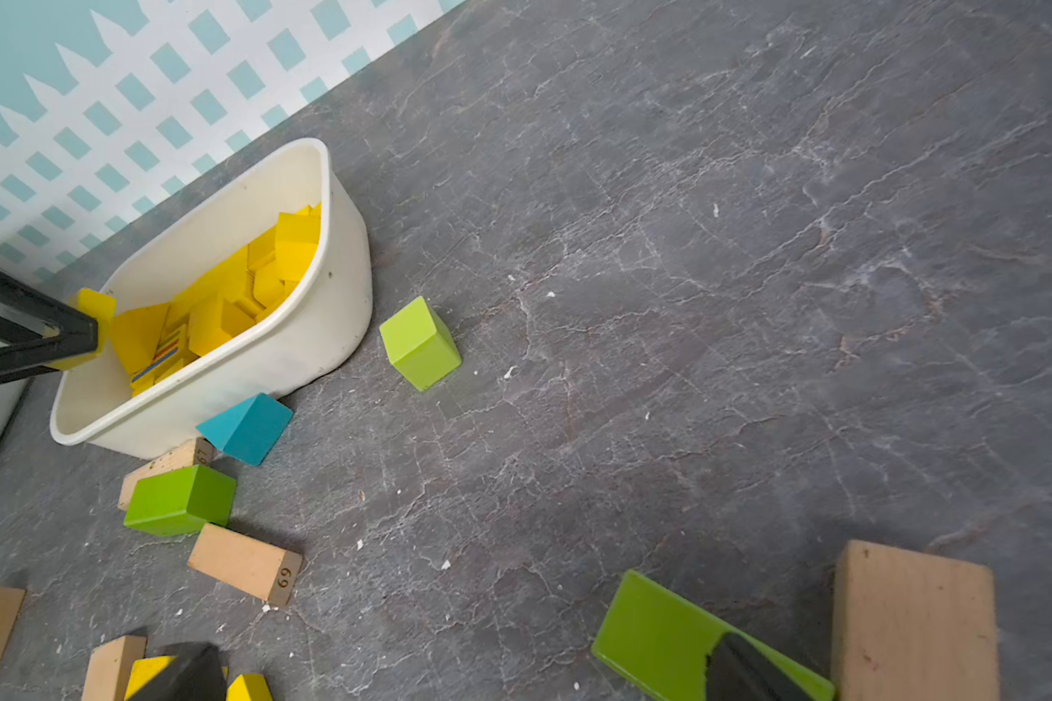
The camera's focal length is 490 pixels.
Q: Suppose the image is a map with north at the top. Is the green block near column 419, row 342 north of the small block near column 182, row 500?
A: yes
Q: In the camera view, does sliding the small block near column 182, row 500 toward the green block near column 419, row 342 mean moving it left or right?
A: right
Q: If this image were a map with north pointing up, which of the small block near column 182, row 500 or the green block near column 419, row 342 would lie further north?
A: the green block
Q: If this image were shown on a transparent display and viewed from its front, is the small block near column 182, row 500 to the right or left of the green block near column 419, row 342?
A: left
